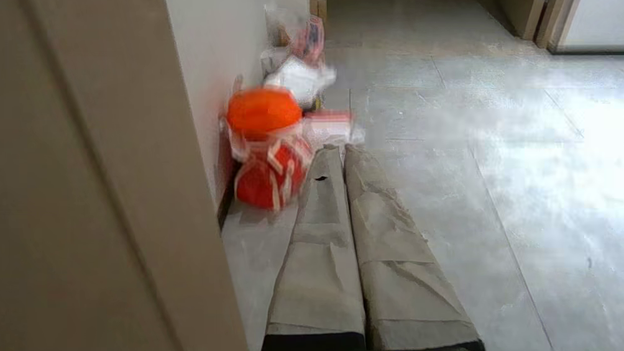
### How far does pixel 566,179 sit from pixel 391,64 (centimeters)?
96.1cm

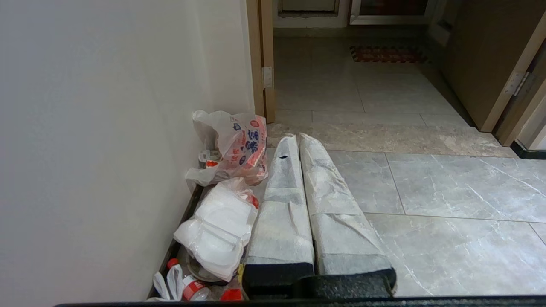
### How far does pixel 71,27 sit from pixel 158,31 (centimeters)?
28.9cm

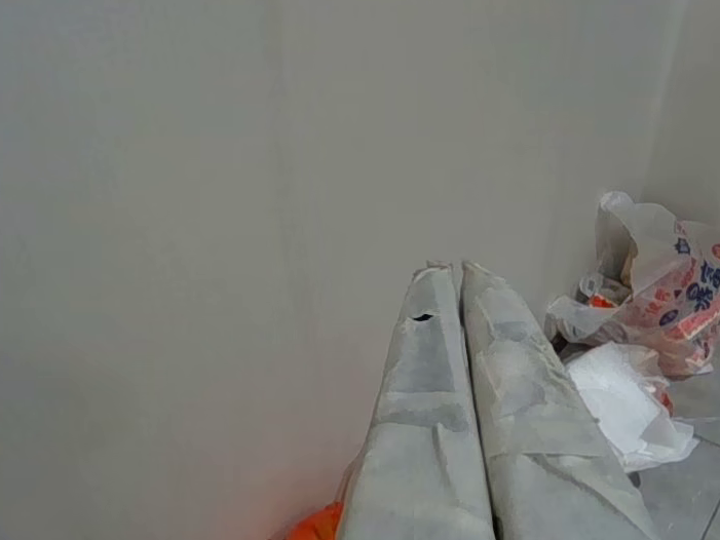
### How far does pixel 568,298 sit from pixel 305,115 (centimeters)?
76.5cm

